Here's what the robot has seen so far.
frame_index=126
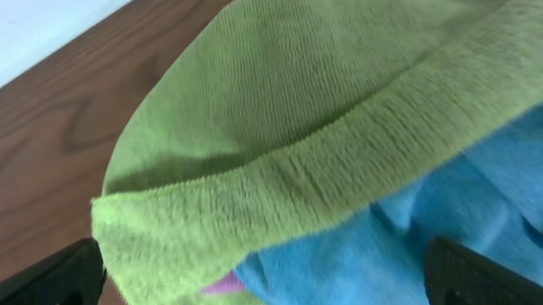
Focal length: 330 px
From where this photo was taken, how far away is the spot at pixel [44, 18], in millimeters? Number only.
287
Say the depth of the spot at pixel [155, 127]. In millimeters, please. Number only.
185
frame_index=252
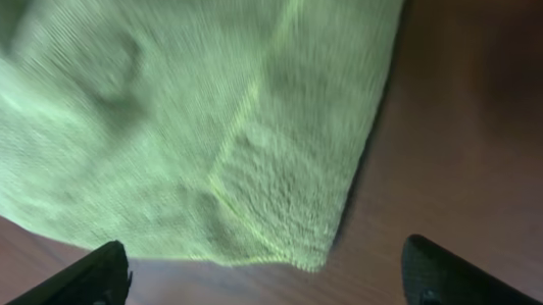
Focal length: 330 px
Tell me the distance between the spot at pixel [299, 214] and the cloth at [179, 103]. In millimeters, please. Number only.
80
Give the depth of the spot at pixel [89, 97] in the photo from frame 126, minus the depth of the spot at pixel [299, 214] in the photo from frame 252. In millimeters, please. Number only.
130
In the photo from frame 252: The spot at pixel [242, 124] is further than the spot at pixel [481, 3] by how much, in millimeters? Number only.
32
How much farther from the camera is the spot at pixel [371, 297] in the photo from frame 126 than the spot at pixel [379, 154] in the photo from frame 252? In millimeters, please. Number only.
26
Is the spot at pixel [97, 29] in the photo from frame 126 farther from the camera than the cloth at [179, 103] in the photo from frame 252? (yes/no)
Yes
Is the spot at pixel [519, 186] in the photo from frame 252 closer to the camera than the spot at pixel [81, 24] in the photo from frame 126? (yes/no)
Yes
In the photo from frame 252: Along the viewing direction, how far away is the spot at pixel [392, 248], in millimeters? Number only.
165
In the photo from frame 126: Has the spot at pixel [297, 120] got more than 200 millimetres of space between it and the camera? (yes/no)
No
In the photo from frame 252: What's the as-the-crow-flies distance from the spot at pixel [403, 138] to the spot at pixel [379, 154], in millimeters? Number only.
12
